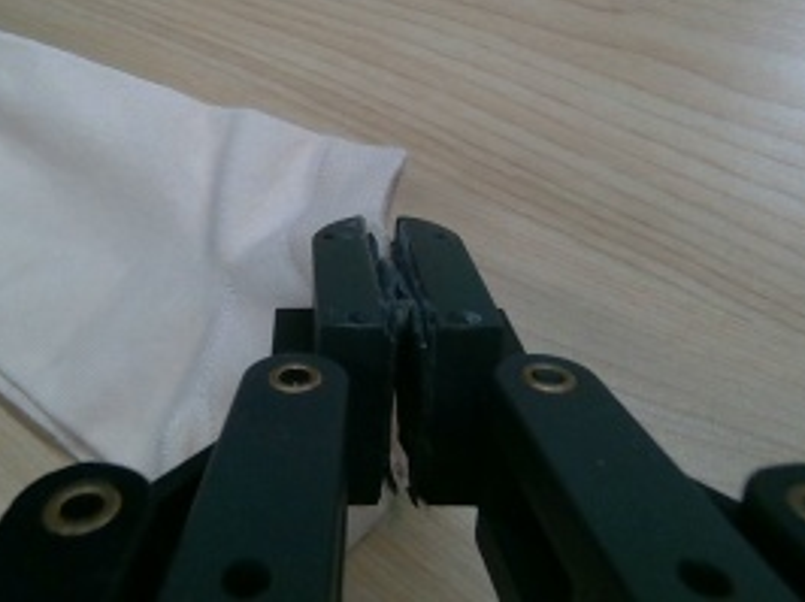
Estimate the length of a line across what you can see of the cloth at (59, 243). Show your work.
True size ~ 9.0 cm
Opposite edges: (12, 405), (110, 71)
Size in the image = sqrt((110 - 12)**2 + (405 - 71)**2) = 348 px
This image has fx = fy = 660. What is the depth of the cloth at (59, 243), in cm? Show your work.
Depth = focal length * true size / size in the image = 660 * 9.0 / 348 = 17.1 cm
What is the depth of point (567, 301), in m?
0.149
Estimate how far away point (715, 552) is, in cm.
4.9
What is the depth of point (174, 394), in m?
0.138
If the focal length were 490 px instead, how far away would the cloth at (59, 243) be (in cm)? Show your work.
Depth = focal length * true size / size in the image = 490 * 9.0 / 348 = 12.7 cm
